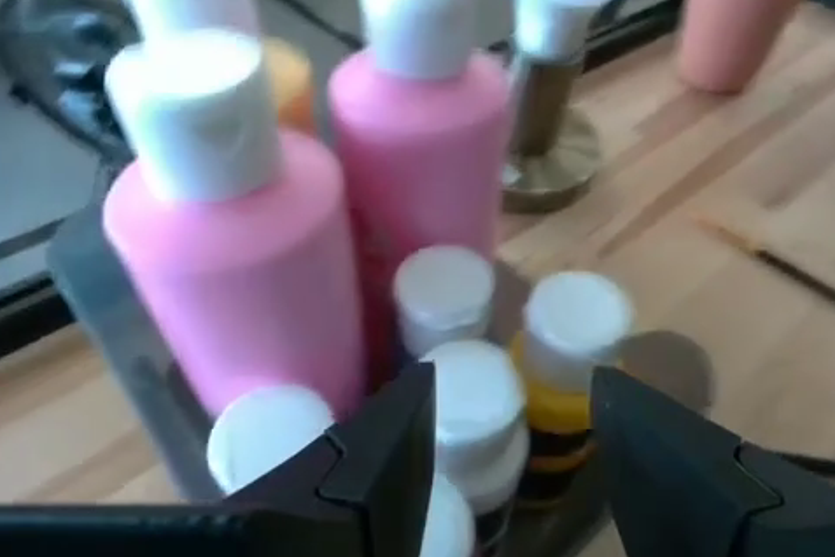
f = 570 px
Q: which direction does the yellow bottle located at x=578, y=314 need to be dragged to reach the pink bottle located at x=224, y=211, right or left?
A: Left.
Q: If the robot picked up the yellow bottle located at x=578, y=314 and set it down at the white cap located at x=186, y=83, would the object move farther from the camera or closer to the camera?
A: Closer.
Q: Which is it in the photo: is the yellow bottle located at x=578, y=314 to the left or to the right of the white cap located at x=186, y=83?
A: Right.
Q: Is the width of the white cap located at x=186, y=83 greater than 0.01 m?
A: Yes.
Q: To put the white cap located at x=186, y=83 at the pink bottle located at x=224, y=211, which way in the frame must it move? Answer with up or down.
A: Down.
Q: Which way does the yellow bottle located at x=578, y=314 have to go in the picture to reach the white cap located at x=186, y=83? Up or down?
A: Up.
